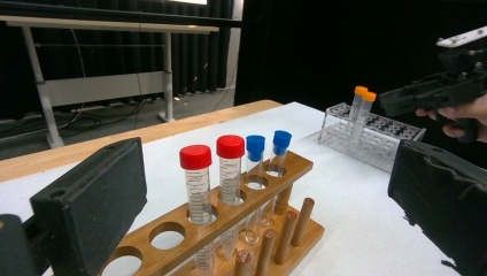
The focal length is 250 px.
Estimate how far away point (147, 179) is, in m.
0.34
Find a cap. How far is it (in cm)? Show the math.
Location: (195, 153)
Edges: (179, 157), (210, 157)
Span in the image = 210 − 179 = 31 px
True span ≈ 2.0 cm
Depth = focal length × true span ÷ span in the image = 250 × 2.0 ÷ 31 = 16.1 cm
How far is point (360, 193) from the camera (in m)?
0.37
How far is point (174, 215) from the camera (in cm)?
17.6
